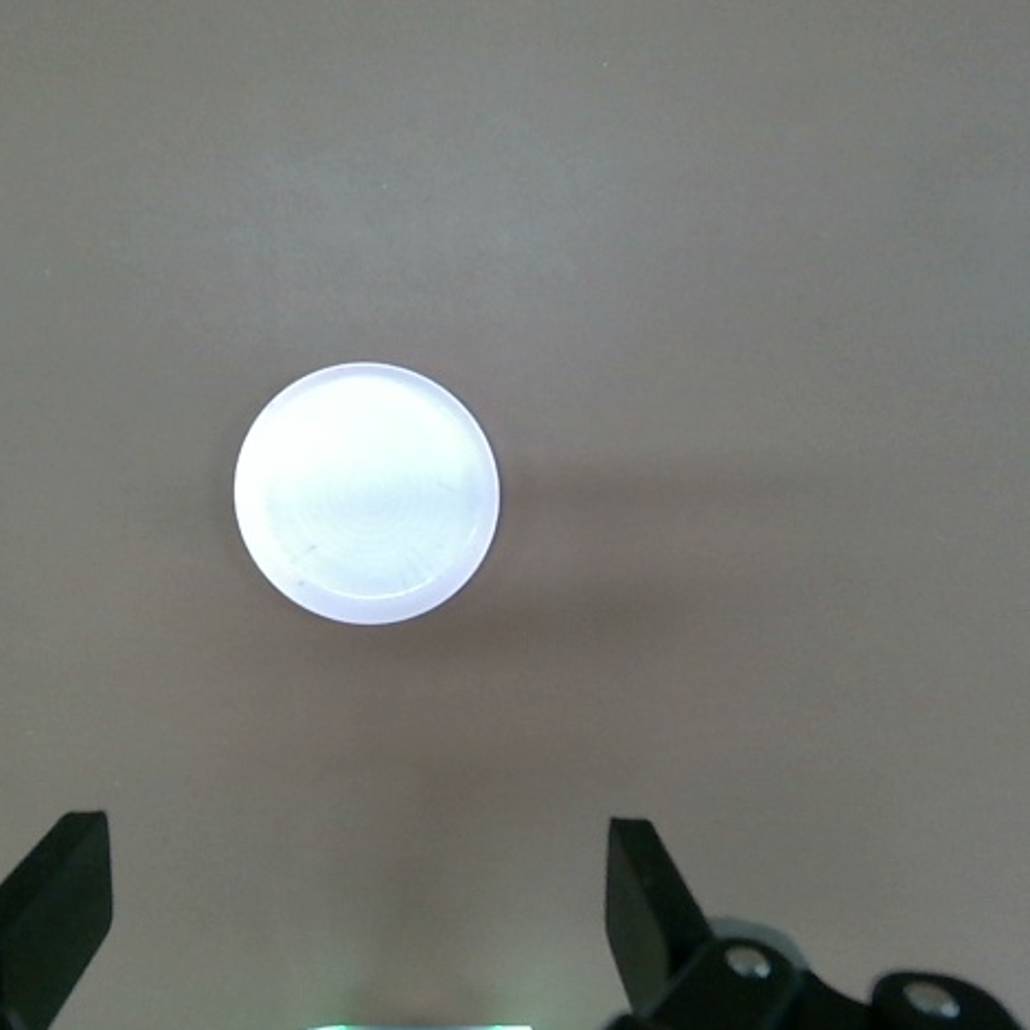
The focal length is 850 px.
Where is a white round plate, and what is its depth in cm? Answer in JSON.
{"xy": [367, 491], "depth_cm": 60.4}
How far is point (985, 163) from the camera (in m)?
0.545
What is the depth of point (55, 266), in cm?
58.3
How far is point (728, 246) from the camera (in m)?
0.563
